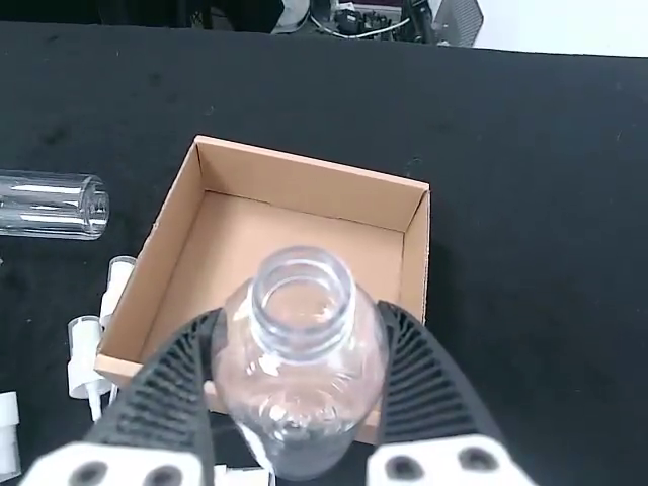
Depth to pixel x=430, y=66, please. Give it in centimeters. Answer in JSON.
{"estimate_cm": 39.6}
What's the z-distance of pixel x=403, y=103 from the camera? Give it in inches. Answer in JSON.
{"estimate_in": 14.6}
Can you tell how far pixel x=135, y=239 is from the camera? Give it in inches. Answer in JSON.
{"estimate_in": 11.5}
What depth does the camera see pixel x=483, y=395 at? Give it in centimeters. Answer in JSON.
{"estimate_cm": 26.6}
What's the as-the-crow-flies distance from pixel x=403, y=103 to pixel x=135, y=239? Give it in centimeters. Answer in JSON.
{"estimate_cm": 22.9}
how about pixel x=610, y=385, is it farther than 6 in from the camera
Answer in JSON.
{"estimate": true}
